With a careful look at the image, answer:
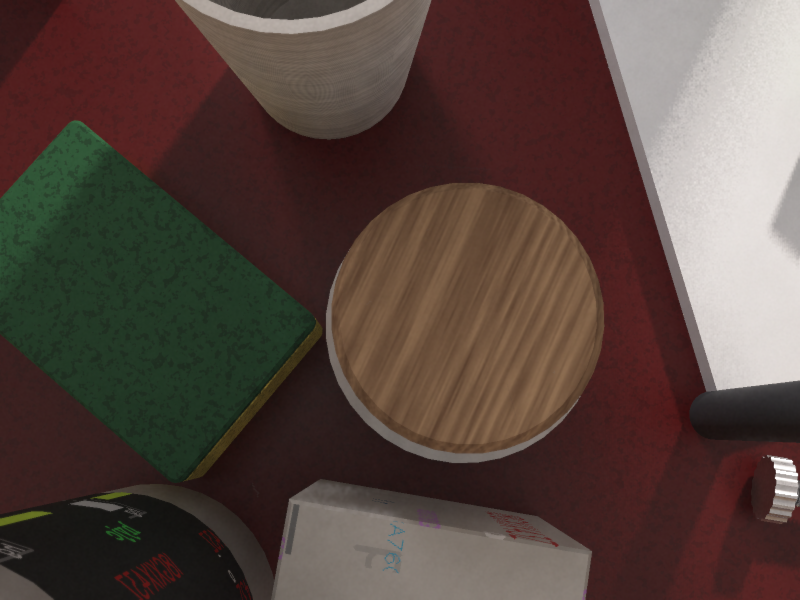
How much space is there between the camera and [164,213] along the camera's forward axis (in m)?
0.27

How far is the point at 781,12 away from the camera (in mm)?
300

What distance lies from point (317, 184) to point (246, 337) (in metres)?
0.06

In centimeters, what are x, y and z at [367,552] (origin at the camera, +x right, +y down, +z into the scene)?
(-0.7, 5.4, 20.6)

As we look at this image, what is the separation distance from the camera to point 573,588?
0.20 m

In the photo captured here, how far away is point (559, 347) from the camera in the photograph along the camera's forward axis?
0.663 ft

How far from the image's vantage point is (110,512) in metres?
0.21

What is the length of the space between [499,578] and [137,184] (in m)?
0.15

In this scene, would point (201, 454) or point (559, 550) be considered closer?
point (559, 550)

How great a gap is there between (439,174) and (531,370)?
11.7cm

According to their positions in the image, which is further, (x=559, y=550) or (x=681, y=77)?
(x=681, y=77)

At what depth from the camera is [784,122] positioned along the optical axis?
0.970 feet

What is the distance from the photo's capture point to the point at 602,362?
296mm

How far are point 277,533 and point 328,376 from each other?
5.0 cm

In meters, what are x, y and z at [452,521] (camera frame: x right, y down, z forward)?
(0.012, 0.051, 0.221)

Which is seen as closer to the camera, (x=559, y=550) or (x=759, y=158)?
(x=559, y=550)

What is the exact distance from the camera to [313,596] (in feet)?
0.67
